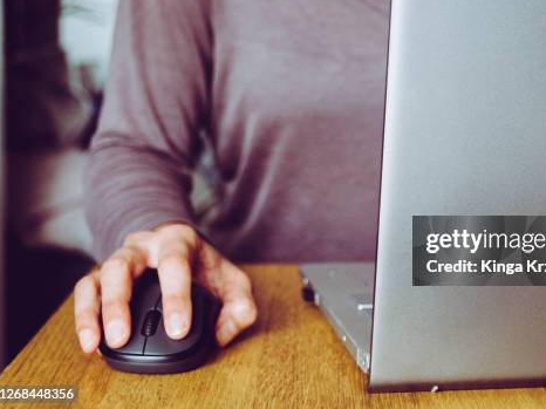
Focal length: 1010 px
What is the true 3D distance from the spot at pixel [446, 210] to the black mouse at [155, 336], in meters? Estimated: 0.177 m.
Depth of the black mouse at [155, 336] from the viewer, in meters? Roughly 0.541 m.
Depth to the spot at pixel [544, 171], please. In meters, please. Close to 0.483 m.
Please tell me the depth of the spot at pixel [446, 210] as seen from the camera. In meters, please. About 0.476 m from the camera.
At what distance from the camera does the spot at pixel [526, 65] appear, in meters? Approximately 0.474 m.
From the camera, how far is the spot at pixel [527, 254], in meters? Roughly 0.488 m.
